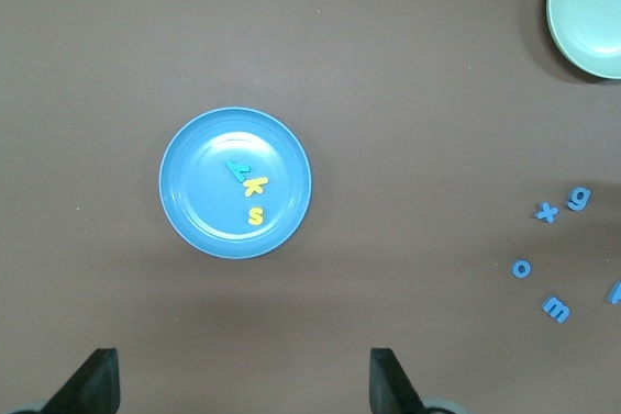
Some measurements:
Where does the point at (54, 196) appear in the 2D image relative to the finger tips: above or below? above
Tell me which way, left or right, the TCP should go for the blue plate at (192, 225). left
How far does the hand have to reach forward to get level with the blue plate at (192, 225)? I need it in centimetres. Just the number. 40.3
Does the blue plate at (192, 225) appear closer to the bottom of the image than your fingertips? no
